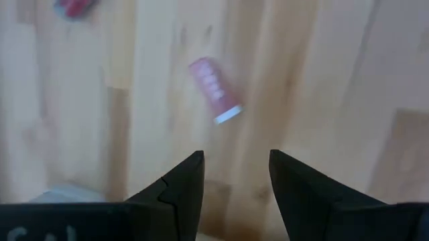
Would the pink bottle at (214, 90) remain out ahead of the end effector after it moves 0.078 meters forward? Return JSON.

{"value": true}

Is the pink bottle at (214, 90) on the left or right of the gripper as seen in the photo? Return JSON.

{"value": "left"}

